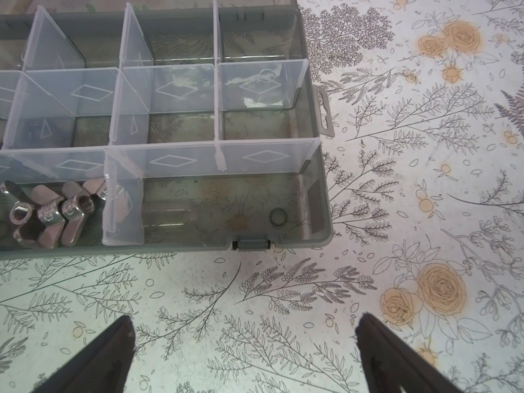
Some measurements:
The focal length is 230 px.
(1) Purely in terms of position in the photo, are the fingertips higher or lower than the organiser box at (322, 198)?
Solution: Lower
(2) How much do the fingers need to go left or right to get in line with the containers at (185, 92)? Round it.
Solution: Left by 2 inches
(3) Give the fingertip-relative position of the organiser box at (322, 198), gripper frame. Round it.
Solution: Right by 2 inches, then up by 1 inch, then forward by 3 inches
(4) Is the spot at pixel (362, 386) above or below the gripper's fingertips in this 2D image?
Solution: Below
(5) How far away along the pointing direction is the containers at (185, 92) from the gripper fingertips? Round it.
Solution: 6 inches
